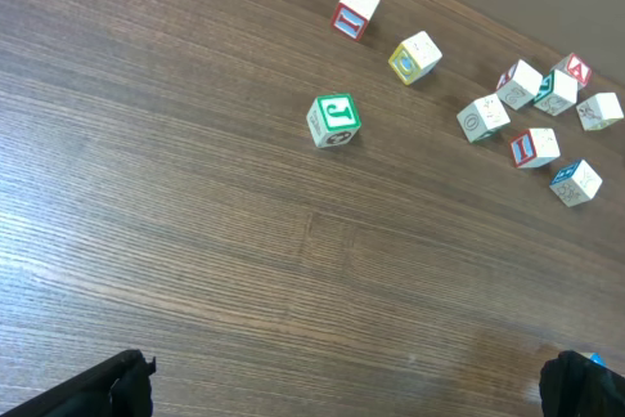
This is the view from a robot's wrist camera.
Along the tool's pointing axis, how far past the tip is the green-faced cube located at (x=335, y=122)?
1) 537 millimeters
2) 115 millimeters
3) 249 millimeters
3) 249 millimeters

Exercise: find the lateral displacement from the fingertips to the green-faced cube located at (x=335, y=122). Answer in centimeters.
1.5 centimeters left

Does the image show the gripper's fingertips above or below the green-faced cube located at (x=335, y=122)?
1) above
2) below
2) below

